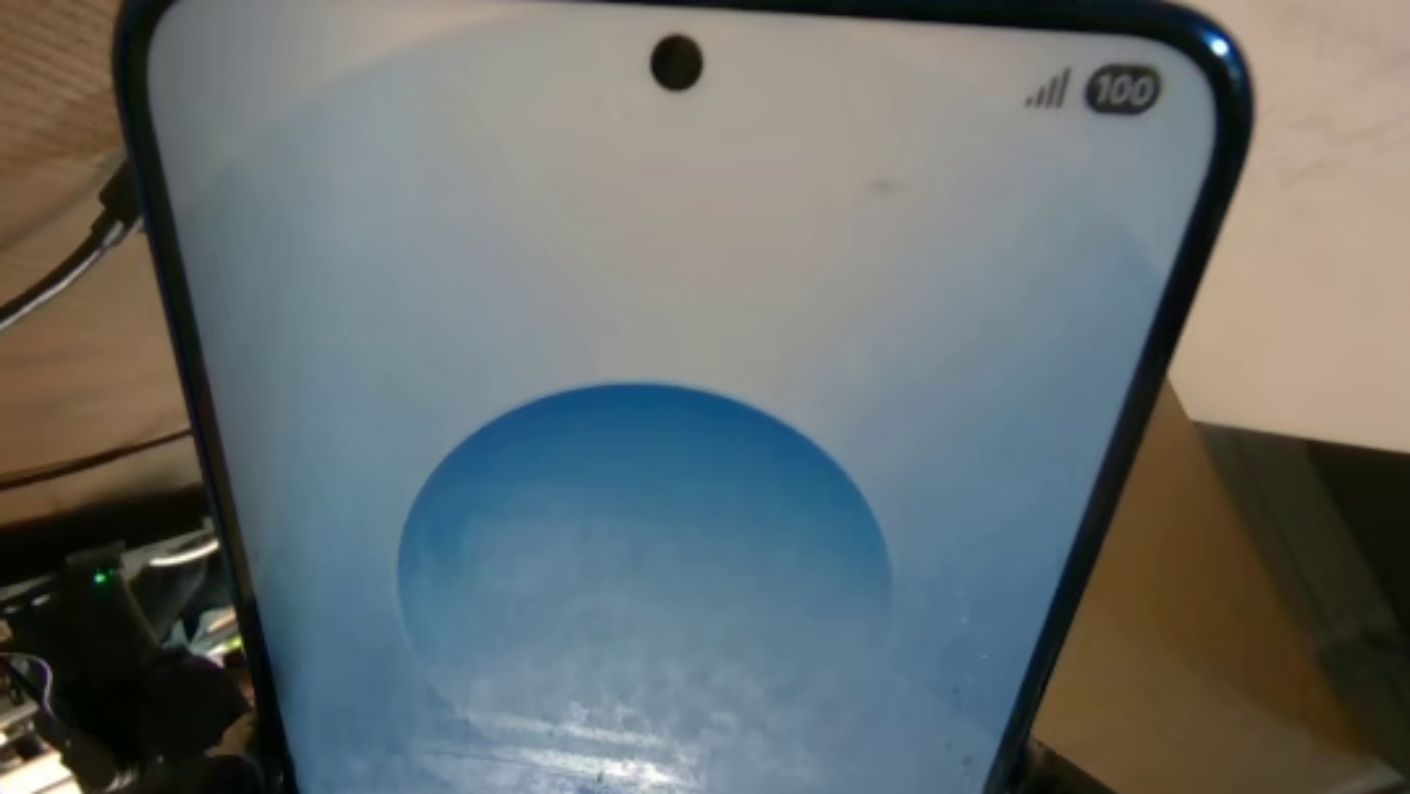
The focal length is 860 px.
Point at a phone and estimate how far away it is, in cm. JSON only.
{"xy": [680, 289], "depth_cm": 6.2}
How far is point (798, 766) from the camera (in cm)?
8.3
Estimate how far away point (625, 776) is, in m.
0.085
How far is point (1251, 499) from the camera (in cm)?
86.6
